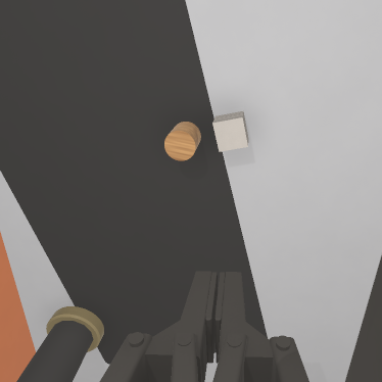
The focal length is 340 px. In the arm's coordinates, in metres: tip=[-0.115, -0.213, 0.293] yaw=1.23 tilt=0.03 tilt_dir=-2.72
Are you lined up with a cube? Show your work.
Cube: pixel (231, 131)
Going straight down, the gripper lands at: (241, 128)
Offset right in the image ≈ -0.012 m
Offset up in the image ≈ -0.003 m
Image right, in the arm's axes = (cos(yaw), sin(yaw)) = (cos(1.23), sin(1.23)) = (0.334, 0.942)
Image up, in the arm's axes = (-sin(yaw), cos(yaw)) = (-0.942, 0.334)
Move = offset right × image right + offset up × image up = -0.012 × (0.334, 0.942) + (-0.003) × (-0.942, 0.334) = (-0.001, -0.012) m
Target = tip + move = (-0.115, -0.213) + (-0.001, -0.012) = (-0.116, -0.225) m
Length of the move = √((-0.001)² + (-0.012)²) = 0.012 m
Lined up (within 0.02 m)? 0.012 < 0.02, so yes
